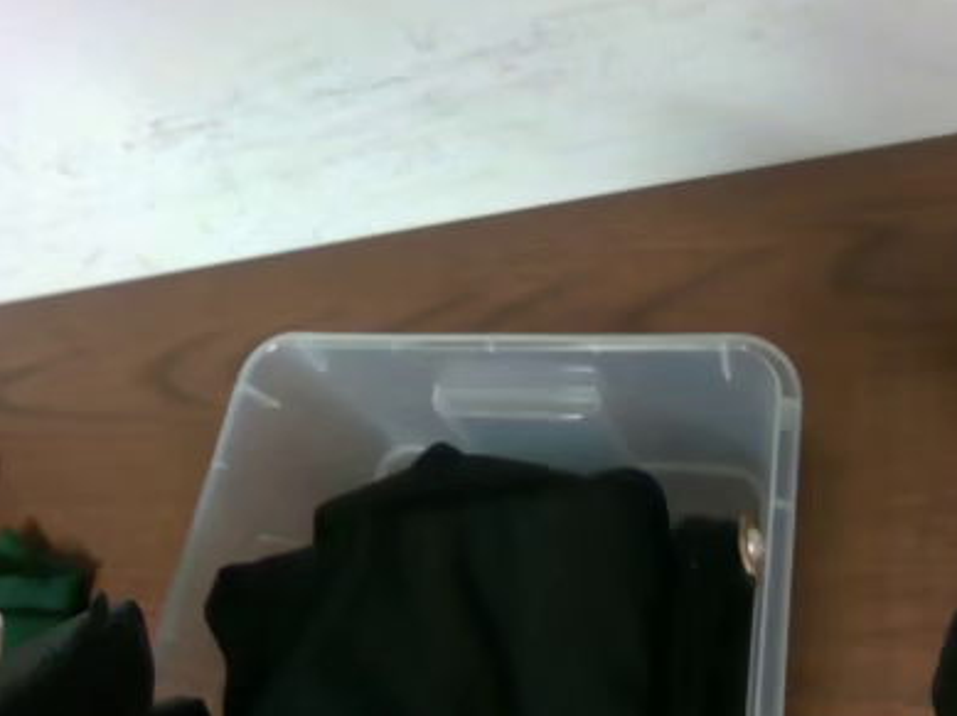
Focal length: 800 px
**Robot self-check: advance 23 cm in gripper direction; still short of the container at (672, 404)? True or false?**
True

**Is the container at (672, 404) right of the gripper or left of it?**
To bring the tool in line with the container at (672, 404), nudge it right.

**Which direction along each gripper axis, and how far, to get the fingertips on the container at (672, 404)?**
The hand-frame displacement from the fingertips to the container at (672, 404) is 6.3 cm right, 10.7 cm down and 28.6 cm forward.

